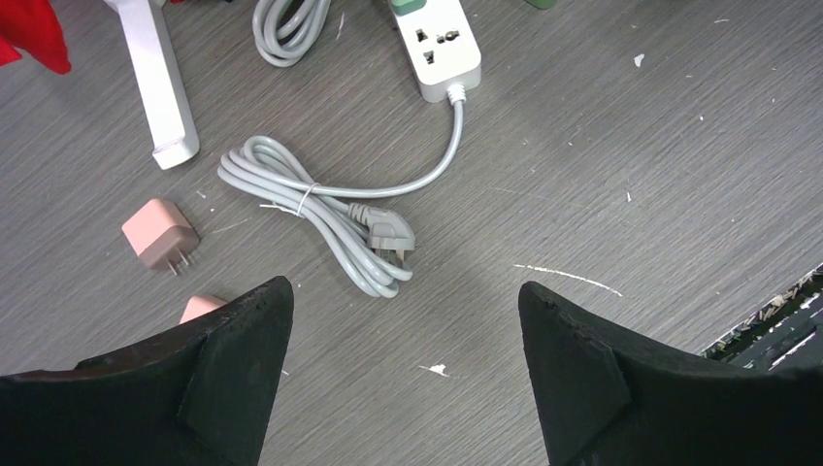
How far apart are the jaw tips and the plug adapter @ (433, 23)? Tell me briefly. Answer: It measures 23.8 centimetres.
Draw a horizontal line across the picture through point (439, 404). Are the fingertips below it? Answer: No.
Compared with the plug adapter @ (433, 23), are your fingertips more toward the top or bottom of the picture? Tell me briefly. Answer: The fingertips are closer to the bottom edge than the plug adapter @ (433, 23).
